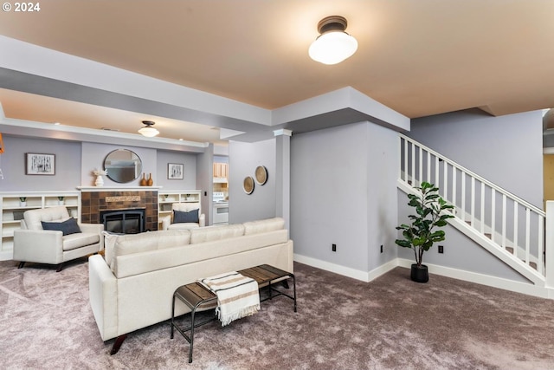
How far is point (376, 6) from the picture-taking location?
171cm

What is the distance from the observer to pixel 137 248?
7.20 feet

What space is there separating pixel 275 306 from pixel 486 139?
4.31 m

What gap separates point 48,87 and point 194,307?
2410 mm

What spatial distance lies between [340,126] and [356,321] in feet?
8.71

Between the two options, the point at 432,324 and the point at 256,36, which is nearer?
the point at 256,36

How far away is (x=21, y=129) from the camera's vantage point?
15.5ft

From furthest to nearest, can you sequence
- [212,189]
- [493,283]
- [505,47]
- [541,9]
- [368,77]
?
[212,189]
[493,283]
[368,77]
[505,47]
[541,9]

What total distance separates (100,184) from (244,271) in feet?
15.7

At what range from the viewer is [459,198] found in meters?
4.54

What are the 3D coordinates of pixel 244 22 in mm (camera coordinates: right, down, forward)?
(-234, -1168, 1887)

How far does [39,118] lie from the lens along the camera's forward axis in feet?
15.0

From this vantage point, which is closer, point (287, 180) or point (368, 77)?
point (368, 77)

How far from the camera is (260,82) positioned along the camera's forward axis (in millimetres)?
2955

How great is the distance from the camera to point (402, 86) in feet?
9.90

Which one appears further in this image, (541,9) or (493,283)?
(493,283)

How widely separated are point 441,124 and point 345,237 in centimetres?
286

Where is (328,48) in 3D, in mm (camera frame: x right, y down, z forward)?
(369, -980, 1875)

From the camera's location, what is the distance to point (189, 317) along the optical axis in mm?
2570

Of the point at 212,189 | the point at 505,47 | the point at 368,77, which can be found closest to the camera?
the point at 505,47

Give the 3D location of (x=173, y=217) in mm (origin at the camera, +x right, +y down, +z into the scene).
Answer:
(-2379, 756, 6016)

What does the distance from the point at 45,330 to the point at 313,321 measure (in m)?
2.43

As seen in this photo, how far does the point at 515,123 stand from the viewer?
13.4 ft
